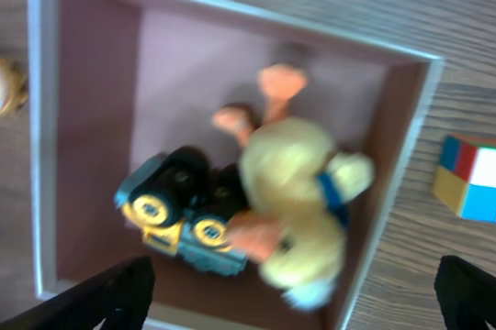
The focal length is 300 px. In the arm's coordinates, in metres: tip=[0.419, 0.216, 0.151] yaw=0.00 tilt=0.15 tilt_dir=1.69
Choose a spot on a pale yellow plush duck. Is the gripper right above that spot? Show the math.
Pale yellow plush duck: at (294, 202)
Going straight down, the gripper lands at: (293, 178)
Offset right in the picture ≈ 0.001 m
Offset up in the picture ≈ -0.013 m
Picture right, in the arm's axes = (cos(yaw), sin(yaw)) = (cos(0.00), sin(0.00)) = (1.000, 0.000)
Picture up, in the arm's axes = (-sin(yaw), cos(yaw)) = (0.000, 1.000)
Move = offset right × picture right + offset up × picture up = 0.001 × (1.000, 0.000) + (-0.013) × (0.000, 1.000) = (0.001, -0.013) m
Goal = tip + move = (0.419, 0.216) + (0.001, -0.013) = (0.420, 0.203) m
Distance to move = √(0.001² + (-0.013)²) = 0.013 m
Lined up (within 0.02 m)? 0.013 < 0.02, so yes
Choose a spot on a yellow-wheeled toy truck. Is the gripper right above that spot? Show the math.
Yellow-wheeled toy truck: at (179, 215)
Going straight down, the gripper lands at: (293, 178)
Offset right in the picture ≈ -0.076 m
Offset up in the picture ≈ -0.030 m
Picture right, in the arm's axes = (cos(yaw), sin(yaw)) = (cos(0.00), sin(0.00)) = (1.000, 0.000)
Picture up, in the arm's axes = (-sin(yaw), cos(yaw)) = (0.000, 1.000)
Move = offset right × picture right + offset up × picture up = -0.076 × (1.000, 0.000) + (-0.030) × (0.000, 1.000) = (-0.076, -0.030) m
Goal = tip + move = (0.419, 0.216) + (-0.076, -0.030) = (0.343, 0.186) m
Distance to move = √((-0.076)² + (-0.030)²) = 0.082 m
Lined up (within 0.02 m)? 0.082 ≥ 0.02, so no
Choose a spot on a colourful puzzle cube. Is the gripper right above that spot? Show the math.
Colourful puzzle cube: at (494, 180)
Going straight down, the gripper lands at: (293, 178)
Offset right in the picture ≈ 0.129 m
Offset up in the picture ≈ -0.002 m
Picture right, in the arm's axes = (cos(yaw), sin(yaw)) = (cos(0.00), sin(0.00)) = (1.000, 0.000)
Picture up, in the arm's axes = (-sin(yaw), cos(yaw)) = (0.000, 1.000)
Move = offset right × picture right + offset up × picture up = 0.129 × (1.000, 0.000) + (-0.002) × (0.000, 1.000) = (0.129, -0.002) m
Goal = tip + move = (0.419, 0.216) + (0.129, -0.002) = (0.548, 0.214) m
Distance to move = √(0.129² + (-0.002)²) = 0.129 m
Lined up (within 0.02 m)? 0.129 ≥ 0.02, so no
